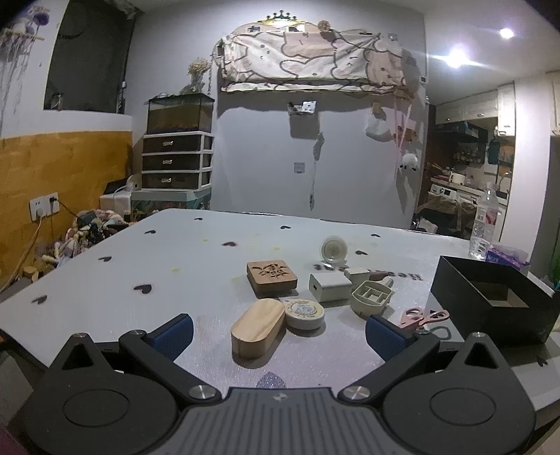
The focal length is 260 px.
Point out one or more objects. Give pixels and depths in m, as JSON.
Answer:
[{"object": "oval wooden block", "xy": [256, 327], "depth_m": 0.269}, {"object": "carved wooden square", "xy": [272, 276], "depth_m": 0.391}, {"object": "round tin", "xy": [304, 313], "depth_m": 0.309}, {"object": "beige plastic tray", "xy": [370, 301], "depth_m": 0.347}, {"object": "white adapter", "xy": [329, 287], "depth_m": 0.361}, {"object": "black box", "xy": [490, 308], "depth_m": 0.240}]

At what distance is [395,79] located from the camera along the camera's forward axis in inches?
39.58

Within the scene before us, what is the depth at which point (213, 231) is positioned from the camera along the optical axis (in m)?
0.63

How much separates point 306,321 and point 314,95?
1.24 metres

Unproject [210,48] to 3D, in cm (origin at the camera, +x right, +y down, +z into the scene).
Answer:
(-37.9, -114.7, 107.5)

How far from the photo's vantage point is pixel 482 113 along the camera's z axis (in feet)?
5.73

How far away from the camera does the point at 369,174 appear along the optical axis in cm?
127.1

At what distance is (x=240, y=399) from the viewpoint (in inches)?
2.30

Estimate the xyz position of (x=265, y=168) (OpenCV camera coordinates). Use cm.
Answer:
(-7.1, -45.9, 132.4)

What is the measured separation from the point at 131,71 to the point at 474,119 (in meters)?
3.12

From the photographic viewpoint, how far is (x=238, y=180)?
136.0 cm

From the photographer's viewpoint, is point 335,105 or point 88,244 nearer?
point 88,244

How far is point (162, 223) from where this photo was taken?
670 millimetres

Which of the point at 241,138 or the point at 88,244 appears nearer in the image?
the point at 88,244

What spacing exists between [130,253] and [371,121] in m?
1.24

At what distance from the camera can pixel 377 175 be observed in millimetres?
1266

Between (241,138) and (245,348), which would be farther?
(241,138)

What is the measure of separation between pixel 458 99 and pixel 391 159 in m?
2.22
